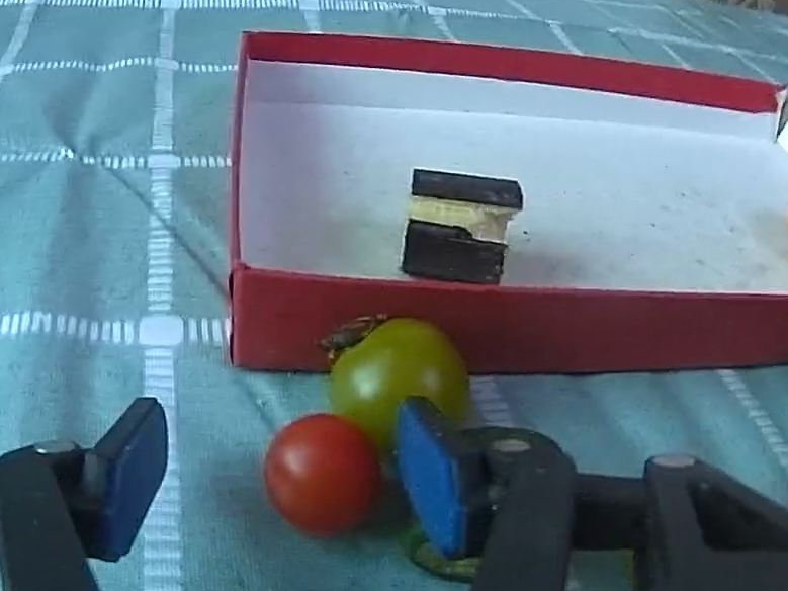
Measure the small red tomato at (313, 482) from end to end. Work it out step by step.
Actual span ≈ 2.5 cm
Edges: (281, 515), (363, 434)
Span in the image = √((363 - 281)² + (515 - 434)²) = 115 px
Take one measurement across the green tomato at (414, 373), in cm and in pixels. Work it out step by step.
Actual span ≈ 3.3 cm
Edges: (332, 410), (459, 354)
Span in the image = √((459 - 332)² + (410 - 354)²) = 139 px
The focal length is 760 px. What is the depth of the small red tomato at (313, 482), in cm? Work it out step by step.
Distance from the camera = focal length · actual span / span in the image = 760 · 2.5 / 115 = 16.5 cm
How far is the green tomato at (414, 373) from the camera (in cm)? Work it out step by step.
Distance from the camera = focal length · actual span / span in the image = 760 · 3.3 / 139 = 18.0 cm
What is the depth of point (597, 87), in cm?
35.9
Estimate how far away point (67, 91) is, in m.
0.349
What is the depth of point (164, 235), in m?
0.256
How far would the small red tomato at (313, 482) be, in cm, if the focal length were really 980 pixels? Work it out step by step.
Distance from the camera = focal length · actual span / span in the image = 980 · 2.5 / 115 = 21.3 cm
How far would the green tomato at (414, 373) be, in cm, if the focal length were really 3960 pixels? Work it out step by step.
Distance from the camera = focal length · actual span / span in the image = 3960 · 3.3 / 139 = 94.0 cm
